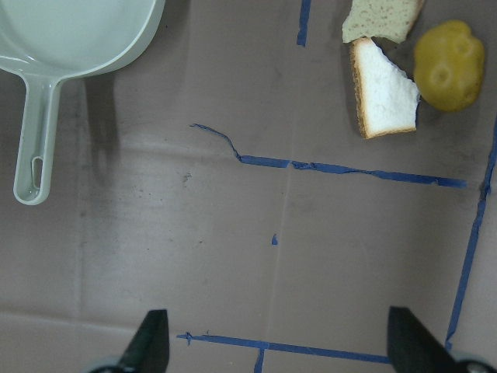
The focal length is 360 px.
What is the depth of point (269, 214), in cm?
44.3
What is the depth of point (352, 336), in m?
0.47
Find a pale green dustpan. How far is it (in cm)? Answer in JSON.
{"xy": [70, 31], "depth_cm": 41.3}
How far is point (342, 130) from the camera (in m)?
0.42
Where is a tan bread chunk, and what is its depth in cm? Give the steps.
Location: (380, 20)
Edges: (344, 21), (415, 21)
Size in the image = 415 - 344 = 71 px
Physical size: about 7.6 cm
Distance = focal length * physical size / size in the image = 360 * 7.6 / 71 = 38.5 cm
